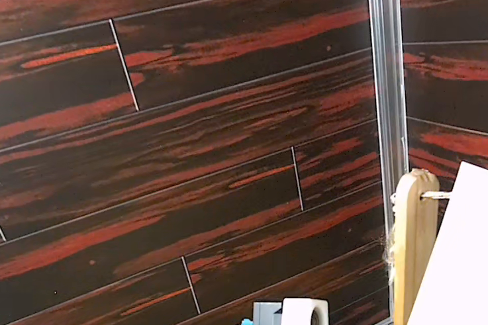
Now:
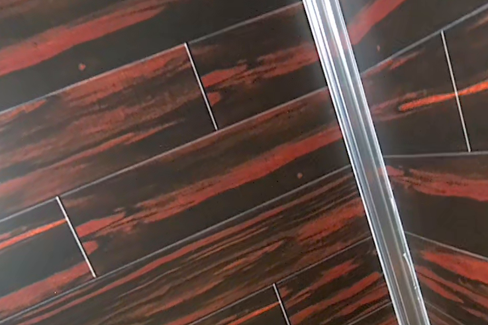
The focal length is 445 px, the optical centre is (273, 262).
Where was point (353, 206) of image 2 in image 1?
[367, 88]
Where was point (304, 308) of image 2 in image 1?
[313, 174]
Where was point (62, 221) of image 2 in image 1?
[113, 46]
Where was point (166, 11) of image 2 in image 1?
out of view
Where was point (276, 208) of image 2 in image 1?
[305, 75]
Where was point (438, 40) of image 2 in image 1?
out of view
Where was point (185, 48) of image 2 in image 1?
out of view
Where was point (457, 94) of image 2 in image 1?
out of view
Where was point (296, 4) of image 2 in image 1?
out of view
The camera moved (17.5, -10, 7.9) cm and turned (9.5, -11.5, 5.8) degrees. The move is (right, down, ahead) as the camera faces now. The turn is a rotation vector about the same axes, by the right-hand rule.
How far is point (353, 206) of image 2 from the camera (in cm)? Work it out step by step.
Match in image 1: (367, 88)
Lens distortion: small, but non-square pixels can throw off triangulation
Depth ≈ 70.5 cm
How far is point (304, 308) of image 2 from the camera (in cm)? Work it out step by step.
Match in image 1: (313, 174)
Lens distortion: small, but non-square pixels can throw off triangulation
Depth ≈ 71.6 cm
